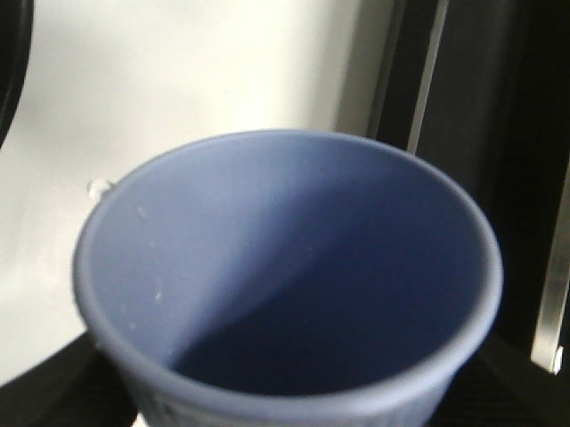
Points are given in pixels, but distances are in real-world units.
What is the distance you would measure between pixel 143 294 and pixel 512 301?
10.82 inches

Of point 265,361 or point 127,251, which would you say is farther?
point 265,361

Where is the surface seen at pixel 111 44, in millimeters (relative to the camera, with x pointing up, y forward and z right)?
(133, 367, -147)

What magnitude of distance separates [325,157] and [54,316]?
345 mm

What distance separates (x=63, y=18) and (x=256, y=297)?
0.338 metres

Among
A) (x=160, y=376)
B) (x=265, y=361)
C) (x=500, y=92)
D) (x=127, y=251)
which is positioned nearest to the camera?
(x=160, y=376)

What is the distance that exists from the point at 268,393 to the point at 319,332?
0.029 meters

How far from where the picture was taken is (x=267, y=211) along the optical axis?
0.447ft

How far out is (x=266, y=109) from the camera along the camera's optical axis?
367mm

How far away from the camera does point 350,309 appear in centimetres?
13.9

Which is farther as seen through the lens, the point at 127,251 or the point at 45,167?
the point at 45,167

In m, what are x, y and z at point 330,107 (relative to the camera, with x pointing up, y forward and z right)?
(0.082, 0.367, 0.036)

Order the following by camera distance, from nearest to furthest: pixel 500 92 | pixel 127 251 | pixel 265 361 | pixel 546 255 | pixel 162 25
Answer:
pixel 127 251, pixel 265 361, pixel 546 255, pixel 500 92, pixel 162 25

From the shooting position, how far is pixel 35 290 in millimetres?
374

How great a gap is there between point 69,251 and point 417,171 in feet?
1.129

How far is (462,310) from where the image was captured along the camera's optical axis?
3.54 inches

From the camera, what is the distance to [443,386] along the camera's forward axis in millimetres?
77

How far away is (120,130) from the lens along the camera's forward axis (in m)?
0.370

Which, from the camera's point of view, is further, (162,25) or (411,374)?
(162,25)

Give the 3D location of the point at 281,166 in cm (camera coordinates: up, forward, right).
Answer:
(1.1, 13.1, -0.2)

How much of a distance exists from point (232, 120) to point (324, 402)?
32.8 cm

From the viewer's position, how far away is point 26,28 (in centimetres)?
18.5

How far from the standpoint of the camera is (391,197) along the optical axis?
123 mm
